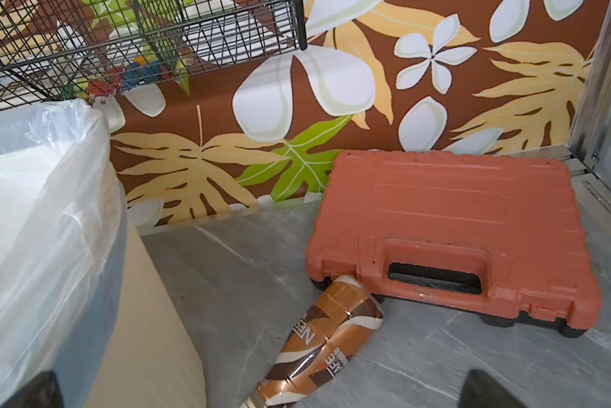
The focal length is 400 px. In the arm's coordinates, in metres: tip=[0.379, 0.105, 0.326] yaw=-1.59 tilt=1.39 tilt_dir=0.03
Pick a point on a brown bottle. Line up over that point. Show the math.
Brown bottle: pixel (316, 347)
Spot straight below the gripper: below the picture
Error right in the picture ≈ -0.006 m
Error up in the picture ≈ 0.150 m
Picture right, in the arm's axes = (cos(yaw), sin(yaw)) = (cos(-1.59), sin(-1.59)) = (-0.019, -1.000)
Picture up, in the arm's axes = (-sin(yaw), cos(yaw)) = (1.000, -0.019)
Move = error right · picture right + error up · picture up = -0.006 · (-0.019, -1.000) + 0.150 · (1.000, -0.019) = (0.150, 0.003) m
Target = tip + move = (0.379, 0.105) + (0.150, 0.003) = (0.529, 0.108) m
Length of the move = √(0.150² + 0.003²) = 0.150 m
Lined up before moving (within 0.02 m)? 0.150 ≥ 0.02, so no
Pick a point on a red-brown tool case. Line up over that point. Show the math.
Red-brown tool case: pixel (449, 231)
Spot straight below the gripper: below the picture
Error right in the picture ≈ 0.149 m
Error up in the picture ≈ 0.245 m
Picture right, in the arm's axes = (cos(yaw), sin(yaw)) = (cos(-1.59), sin(-1.59)) = (-0.019, -1.000)
Picture up, in the arm's axes = (-sin(yaw), cos(yaw)) = (1.000, -0.019)
Move = error right · picture right + error up · picture up = 0.149 · (-0.019, -1.000) + 0.245 · (1.000, -0.019) = (0.242, -0.154) m
Target = tip + move = (0.379, 0.105) + (0.242, -0.154) = (0.621, -0.049) m
Length of the move = √(0.242² + (-0.154)²) = 0.287 m
Lined up before moving (within 0.02 m)? 0.287 ≥ 0.02, so no
